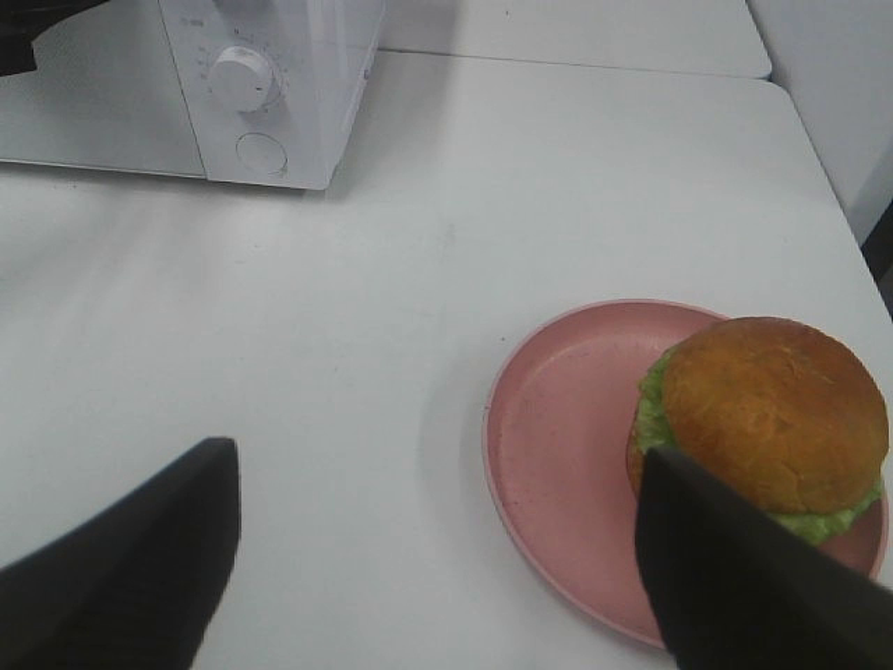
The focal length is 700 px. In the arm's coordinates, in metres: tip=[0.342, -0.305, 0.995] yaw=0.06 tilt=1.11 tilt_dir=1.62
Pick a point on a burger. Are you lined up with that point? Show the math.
Burger: pixel (763, 398)
Going straight down, the gripper lands: below the image
Gap right in the image ≈ 0.145 m
Gap up in the image ≈ 0.118 m
Image right, in the arm's axes = (cos(yaw), sin(yaw)) = (cos(0.06), sin(0.06)) = (0.998, 0.060)
Image up, in the arm's axes = (-sin(yaw), cos(yaw)) = (-0.060, 0.998)
Move = gap right × image right + gap up × image up = 0.145 × (0.998, 0.060) + 0.118 × (-0.060, 0.998) = (0.138, 0.126) m
Target = tip + move = (0.342, -0.305) + (0.138, 0.126) = (0.480, -0.179) m
Length of the move = √(0.138² + 0.126²) = 0.187 m
Lined up (within 0.02 m)? 0.187 ≥ 0.02, so no
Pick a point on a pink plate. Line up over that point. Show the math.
Pink plate: pixel (563, 401)
Going straight down, the gripper lands: below the image
Gap right in the image ≈ 0.081 m
Gap up in the image ≈ 0.175 m
Image right, in the arm's axes = (cos(yaw), sin(yaw)) = (cos(0.06), sin(0.06)) = (0.998, 0.060)
Image up, in the arm's axes = (-sin(yaw), cos(yaw)) = (-0.060, 0.998)
Move = gap right × image right + gap up × image up = 0.081 × (0.998, 0.060) + 0.175 × (-0.060, 0.998) = (0.070, 0.180) m
Target = tip + move = (0.342, -0.305) + (0.070, 0.180) = (0.412, -0.125) m
Length of the move = √(0.070² + 0.180²) = 0.193 m
Lined up before moving (within 0.02 m)? 0.193 ≥ 0.02, so no
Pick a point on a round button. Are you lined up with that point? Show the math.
Round button: pixel (243, 77)
Going straight down, the gripper lands: below the image
Gap right in the image ≈ -0.115 m
Gap up in the image ≈ 0.338 m
Image right, in the arm's axes = (cos(yaw), sin(yaw)) = (cos(0.06), sin(0.06)) = (0.998, 0.060)
Image up, in the arm's axes = (-sin(yaw), cos(yaw)) = (-0.060, 0.998)
Move = gap right × image right + gap up × image up = -0.115 × (0.998, 0.060) + 0.338 × (-0.060, 0.998) = (-0.135, 0.330) m
Target = tip + move = (0.342, -0.305) + (-0.135, 0.330) = (0.207, 0.025) m
Length of the move = √((-0.135)² + 0.330²) = 0.357 m
Lined up (within 0.02 m)? 0.357 ≥ 0.02, so no
